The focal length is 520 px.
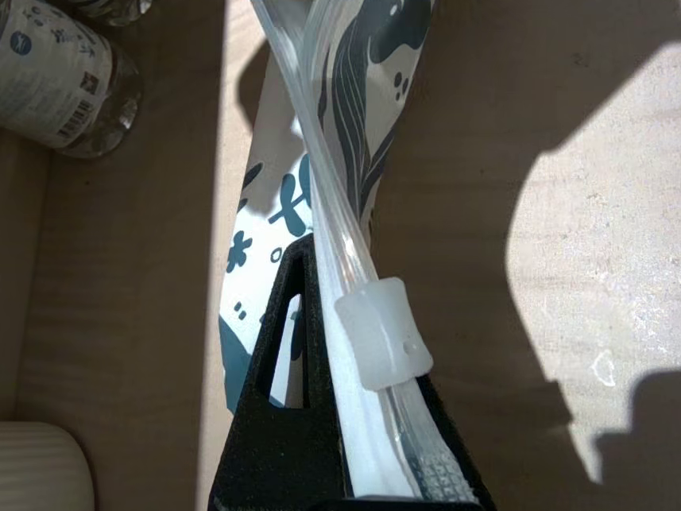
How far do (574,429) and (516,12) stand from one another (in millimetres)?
141

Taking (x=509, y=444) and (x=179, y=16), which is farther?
(x=179, y=16)

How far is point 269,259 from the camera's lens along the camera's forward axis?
0.136 meters

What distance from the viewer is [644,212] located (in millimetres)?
159

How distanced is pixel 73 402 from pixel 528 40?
26.6cm

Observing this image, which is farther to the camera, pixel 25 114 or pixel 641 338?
pixel 25 114

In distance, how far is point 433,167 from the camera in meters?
0.192

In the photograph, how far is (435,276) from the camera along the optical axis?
0.182m

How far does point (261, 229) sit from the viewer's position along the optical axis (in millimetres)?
142

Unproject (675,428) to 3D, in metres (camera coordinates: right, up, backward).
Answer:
(0.087, -0.046, -0.144)

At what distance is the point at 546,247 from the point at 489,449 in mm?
65

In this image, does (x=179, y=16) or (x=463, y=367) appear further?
(x=179, y=16)

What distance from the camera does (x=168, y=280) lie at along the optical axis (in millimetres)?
244

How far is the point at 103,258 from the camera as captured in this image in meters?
0.273

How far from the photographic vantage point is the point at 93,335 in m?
0.262

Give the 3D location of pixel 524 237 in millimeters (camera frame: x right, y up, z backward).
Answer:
(58, 6, -172)

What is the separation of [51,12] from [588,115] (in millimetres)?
241
